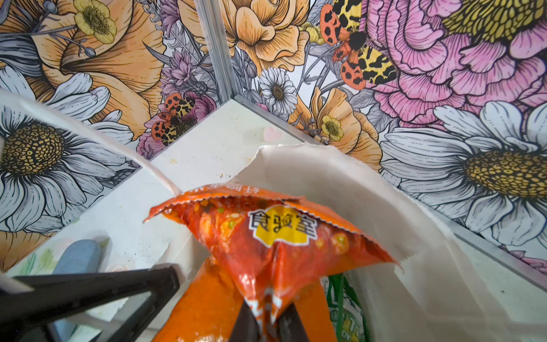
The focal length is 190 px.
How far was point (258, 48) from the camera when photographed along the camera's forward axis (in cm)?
47.0

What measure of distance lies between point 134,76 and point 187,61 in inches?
5.26

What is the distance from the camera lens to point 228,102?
0.597 meters

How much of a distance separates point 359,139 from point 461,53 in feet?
0.645

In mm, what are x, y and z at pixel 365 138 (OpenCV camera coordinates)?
(194, -62, 419)

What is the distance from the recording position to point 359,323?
0.572 feet

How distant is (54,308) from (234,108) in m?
0.554

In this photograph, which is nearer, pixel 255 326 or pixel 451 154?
pixel 255 326

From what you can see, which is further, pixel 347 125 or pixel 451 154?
pixel 347 125

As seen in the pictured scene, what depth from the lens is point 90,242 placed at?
0.355 meters

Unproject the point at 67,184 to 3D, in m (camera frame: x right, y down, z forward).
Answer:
(-0.468, 0.028, 0.420)

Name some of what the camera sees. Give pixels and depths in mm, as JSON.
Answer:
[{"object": "green packet", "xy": [346, 312], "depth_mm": 171}, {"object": "orange snack packet", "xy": [280, 237], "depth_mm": 79}]

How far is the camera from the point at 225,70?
0.581 m

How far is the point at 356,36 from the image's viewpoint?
317mm

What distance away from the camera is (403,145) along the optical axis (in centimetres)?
37.2

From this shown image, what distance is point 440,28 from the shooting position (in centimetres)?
25.1

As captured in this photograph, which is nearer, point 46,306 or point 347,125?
point 46,306

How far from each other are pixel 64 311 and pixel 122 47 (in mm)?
474
